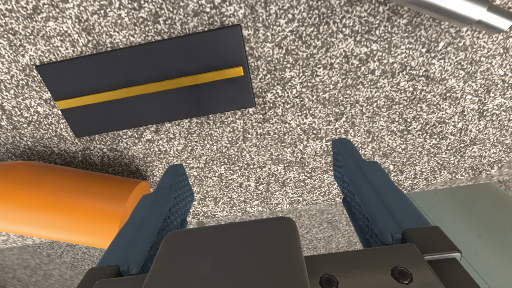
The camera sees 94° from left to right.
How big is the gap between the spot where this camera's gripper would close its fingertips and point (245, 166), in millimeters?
98

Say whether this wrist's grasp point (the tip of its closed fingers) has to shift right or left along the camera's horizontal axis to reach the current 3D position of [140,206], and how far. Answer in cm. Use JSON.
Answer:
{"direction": "left", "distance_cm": 6.0}

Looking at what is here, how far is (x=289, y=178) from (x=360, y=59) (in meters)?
0.134

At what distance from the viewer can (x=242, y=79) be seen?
20.8cm

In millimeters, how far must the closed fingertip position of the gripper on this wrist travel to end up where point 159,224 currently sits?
69

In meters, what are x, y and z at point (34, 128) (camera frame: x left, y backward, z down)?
(0.217, -0.235, -0.015)

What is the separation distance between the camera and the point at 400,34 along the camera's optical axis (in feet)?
0.642

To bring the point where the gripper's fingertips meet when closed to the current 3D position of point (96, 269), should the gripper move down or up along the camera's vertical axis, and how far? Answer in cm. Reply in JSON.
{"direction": "down", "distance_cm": 2.9}

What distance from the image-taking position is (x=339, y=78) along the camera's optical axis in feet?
0.695

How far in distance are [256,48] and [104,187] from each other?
18.4 cm

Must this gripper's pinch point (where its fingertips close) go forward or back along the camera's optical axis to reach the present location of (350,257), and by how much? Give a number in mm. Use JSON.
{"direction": "back", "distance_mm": 92}

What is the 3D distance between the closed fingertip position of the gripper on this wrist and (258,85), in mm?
90

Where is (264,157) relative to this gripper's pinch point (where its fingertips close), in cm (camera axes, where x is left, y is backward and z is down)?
(-0.7, -9.1, -0.3)

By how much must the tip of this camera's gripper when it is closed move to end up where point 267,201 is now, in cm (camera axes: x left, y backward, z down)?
(-1.1, -11.8, 4.9)

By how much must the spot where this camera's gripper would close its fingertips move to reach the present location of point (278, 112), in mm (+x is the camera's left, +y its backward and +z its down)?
(-19, -69, -47)

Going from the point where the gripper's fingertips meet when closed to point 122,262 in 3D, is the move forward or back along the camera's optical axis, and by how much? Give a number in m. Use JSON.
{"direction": "back", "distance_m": 0.066}

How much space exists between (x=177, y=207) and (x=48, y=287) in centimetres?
221.4

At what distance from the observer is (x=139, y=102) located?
0.713 feet

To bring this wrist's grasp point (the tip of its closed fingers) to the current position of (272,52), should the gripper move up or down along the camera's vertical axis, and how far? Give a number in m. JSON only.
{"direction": "up", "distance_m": 0.094}

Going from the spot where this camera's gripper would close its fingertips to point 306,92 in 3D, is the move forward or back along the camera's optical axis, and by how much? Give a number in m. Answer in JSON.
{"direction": "forward", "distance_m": 0.060}
